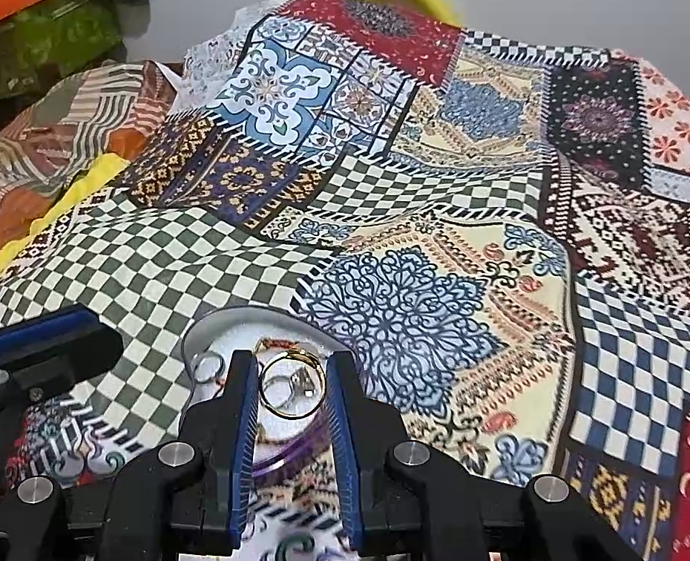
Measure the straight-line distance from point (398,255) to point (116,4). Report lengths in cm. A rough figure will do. They're about 163 cm apart.
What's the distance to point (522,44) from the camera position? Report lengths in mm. I'd say 595 mm.
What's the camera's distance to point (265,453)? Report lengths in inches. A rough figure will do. It's 8 in away.
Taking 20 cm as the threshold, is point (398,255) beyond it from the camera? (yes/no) Yes.
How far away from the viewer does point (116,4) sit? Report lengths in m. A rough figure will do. It's 1.29 m away.
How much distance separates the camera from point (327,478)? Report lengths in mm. 211 mm or so.
